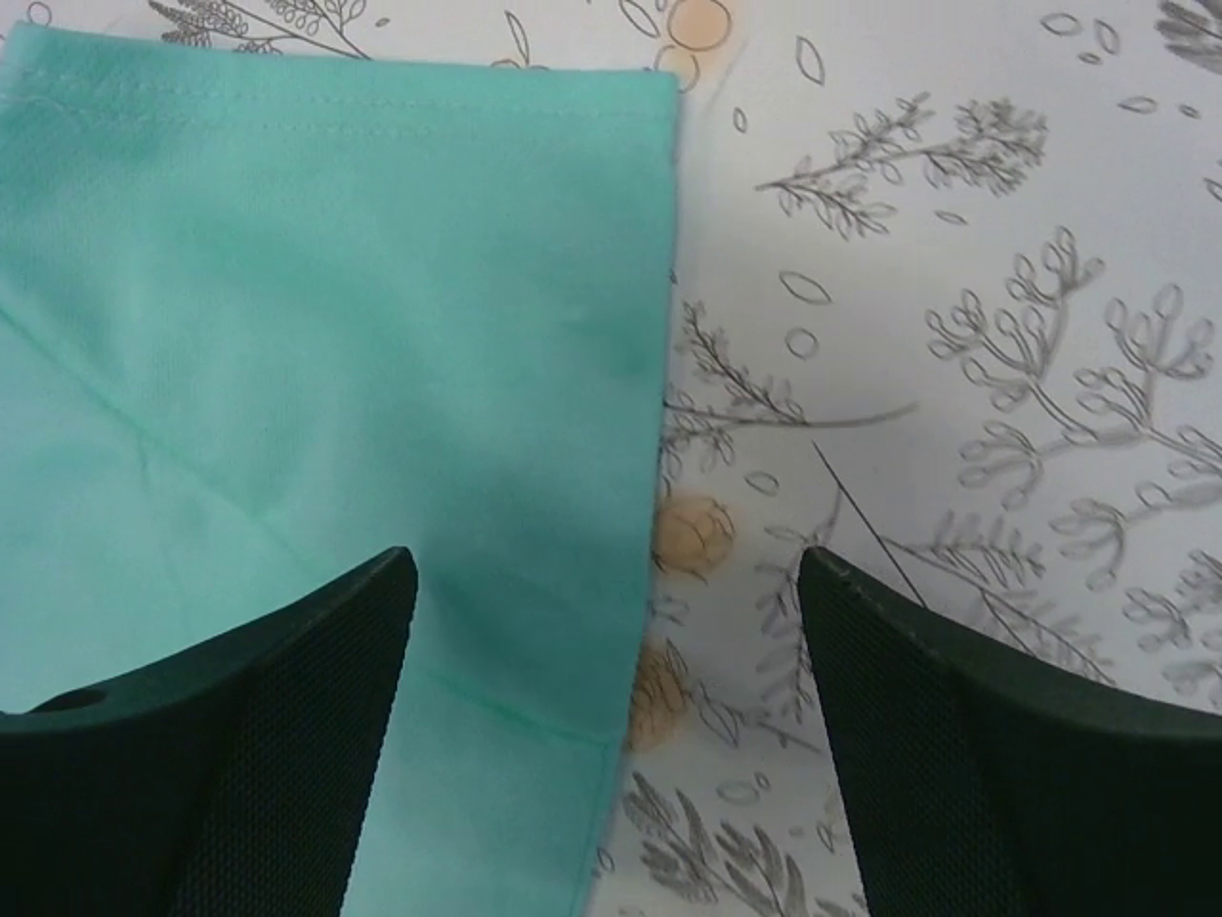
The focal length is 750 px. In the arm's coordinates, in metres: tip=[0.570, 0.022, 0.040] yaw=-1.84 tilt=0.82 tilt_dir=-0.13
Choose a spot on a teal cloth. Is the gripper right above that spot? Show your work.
Teal cloth: at (333, 310)
Spot straight below the gripper: (618, 548)
Error right in the image ≈ -0.067 m
Error up in the image ≈ 0.054 m
Image right, in the arm's axes = (cos(yaw), sin(yaw)) = (cos(-1.84), sin(-1.84)) = (-0.266, -0.964)
Image up, in the arm's axes = (-sin(yaw), cos(yaw)) = (0.964, -0.266)
Move = error right × image right + error up × image up = -0.067 × (-0.266, -0.964) + 0.054 × (0.964, -0.266) = (0.070, 0.050) m
Goal = tip + move = (0.570, 0.022) + (0.070, 0.050) = (0.640, 0.072) m
Length of the move = √(0.070² + 0.050²) = 0.086 m
Lined up (within 0.02 m)? 0.086 ≥ 0.02, so no
